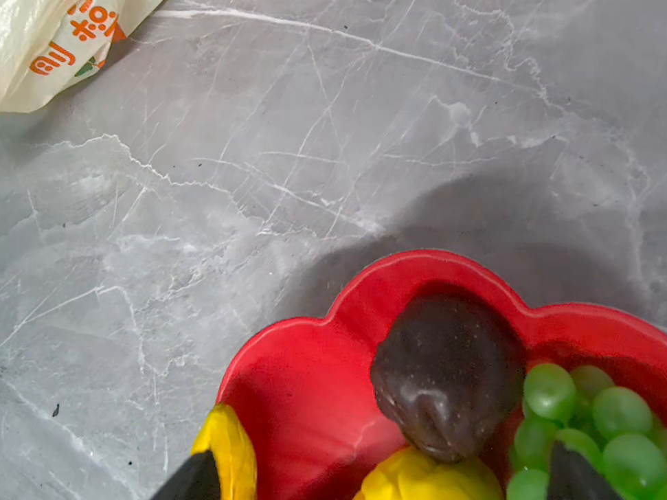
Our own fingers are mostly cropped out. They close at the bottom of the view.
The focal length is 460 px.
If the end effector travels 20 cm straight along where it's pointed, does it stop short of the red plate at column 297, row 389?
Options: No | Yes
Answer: No
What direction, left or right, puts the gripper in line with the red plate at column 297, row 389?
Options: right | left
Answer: left
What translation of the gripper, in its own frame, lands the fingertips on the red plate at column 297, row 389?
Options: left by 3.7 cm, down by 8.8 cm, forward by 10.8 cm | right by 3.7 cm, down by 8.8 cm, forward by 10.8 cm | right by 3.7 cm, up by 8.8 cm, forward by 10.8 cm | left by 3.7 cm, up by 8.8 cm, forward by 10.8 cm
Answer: left by 3.7 cm, down by 8.8 cm, forward by 10.8 cm
